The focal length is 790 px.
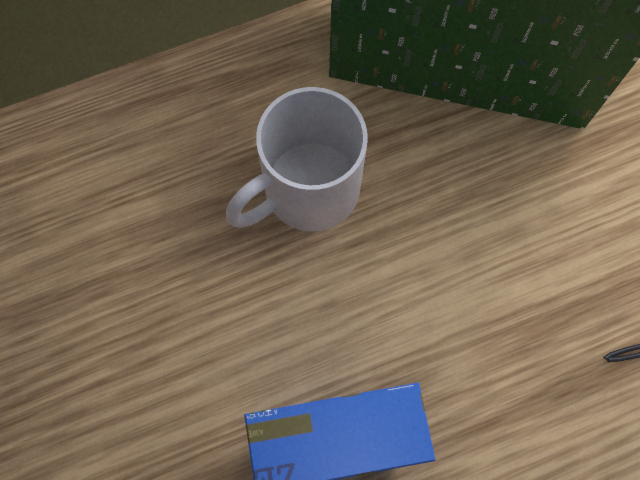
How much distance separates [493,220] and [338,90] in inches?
6.27

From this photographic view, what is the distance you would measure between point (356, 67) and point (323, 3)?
81 mm

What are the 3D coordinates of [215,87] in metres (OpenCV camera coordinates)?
(-0.083, -0.121, 0.628)

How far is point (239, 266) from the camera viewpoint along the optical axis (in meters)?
0.59

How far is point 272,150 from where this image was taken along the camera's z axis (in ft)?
1.90

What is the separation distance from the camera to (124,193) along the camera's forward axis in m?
0.60

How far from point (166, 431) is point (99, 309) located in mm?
102

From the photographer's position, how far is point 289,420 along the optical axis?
38.4cm

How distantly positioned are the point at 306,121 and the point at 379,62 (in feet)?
0.24

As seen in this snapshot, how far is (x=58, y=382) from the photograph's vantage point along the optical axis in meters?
0.56

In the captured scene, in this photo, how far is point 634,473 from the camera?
54.6 cm

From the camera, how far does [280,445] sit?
1.250 feet

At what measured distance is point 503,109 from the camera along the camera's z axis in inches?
24.29

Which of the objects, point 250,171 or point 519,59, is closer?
point 519,59

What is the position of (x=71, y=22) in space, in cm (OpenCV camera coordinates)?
(-45.5, -39.8, 144.6)

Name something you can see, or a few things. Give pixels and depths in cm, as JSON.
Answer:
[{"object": "mug", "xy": [306, 155], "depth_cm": 60.8}]

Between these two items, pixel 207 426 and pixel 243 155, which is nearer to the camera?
pixel 207 426

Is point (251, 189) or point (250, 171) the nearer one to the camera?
point (251, 189)
